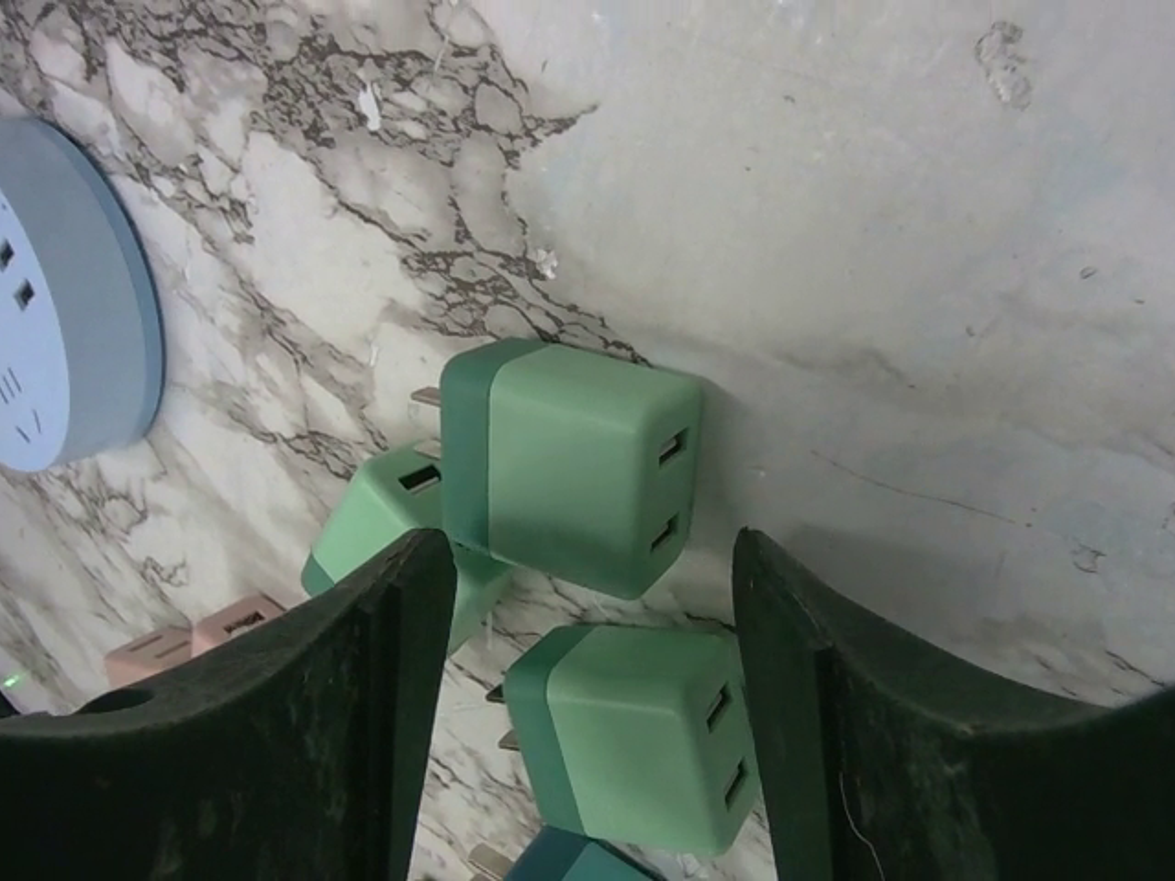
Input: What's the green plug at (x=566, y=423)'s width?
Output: I'd put it at 2.0 in.
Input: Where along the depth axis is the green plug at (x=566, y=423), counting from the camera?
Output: Close to 5.5 in.
